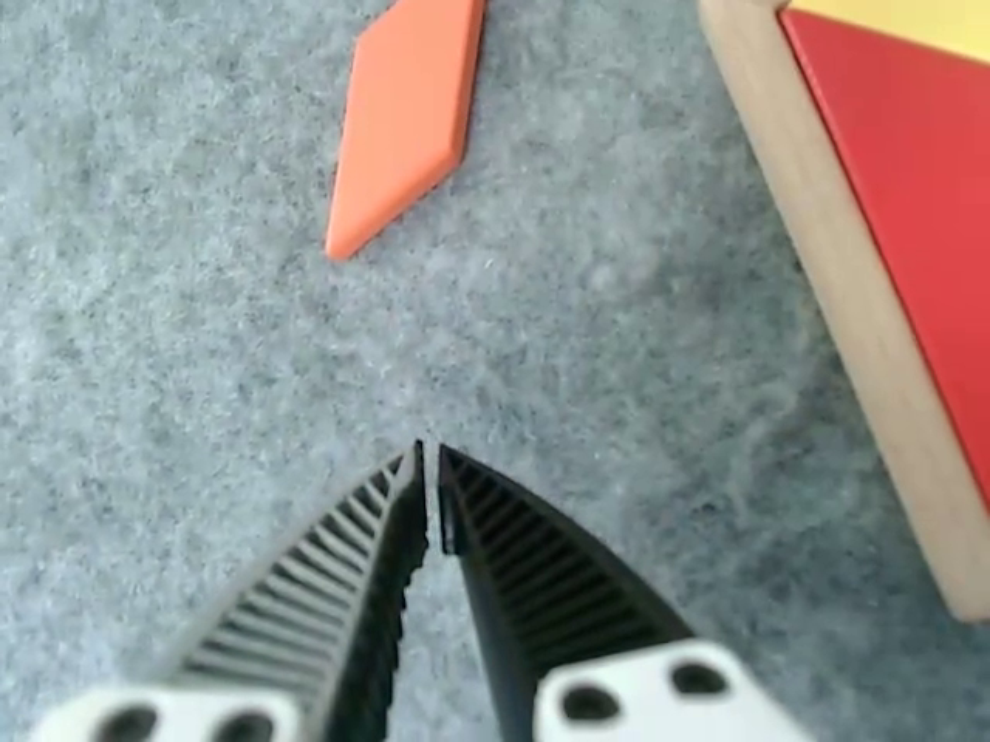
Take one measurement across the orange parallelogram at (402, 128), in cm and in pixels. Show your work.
Physical size: about 2.7 cm
Edges: (344, 120), (465, 137)
Apparent size = sqrt((465 - 344)^2 + (137 - 120)^2) = 122 px
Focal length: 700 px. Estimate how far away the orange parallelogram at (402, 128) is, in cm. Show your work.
Depth = focal length * physical size / apparent size = 700 * 2.7 / 122 = 15.5 cm
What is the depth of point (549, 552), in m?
0.10
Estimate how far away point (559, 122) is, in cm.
14.1
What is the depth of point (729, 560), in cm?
13.1
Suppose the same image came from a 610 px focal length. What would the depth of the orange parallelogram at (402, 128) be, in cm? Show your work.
Depth = focal length * physical size / apparent size = 610 * 2.7 / 122 = 13.5 cm
